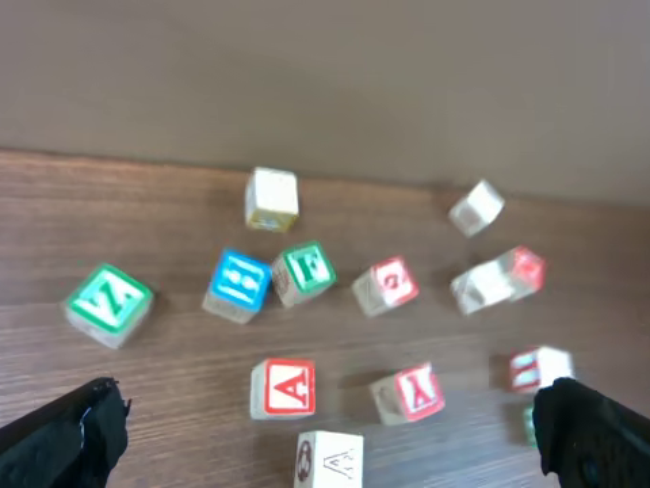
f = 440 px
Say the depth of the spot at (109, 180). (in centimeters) 29.5 centimetres.
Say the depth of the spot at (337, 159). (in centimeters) 35.5 centimetres.
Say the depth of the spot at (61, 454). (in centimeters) 7.5 centimetres.
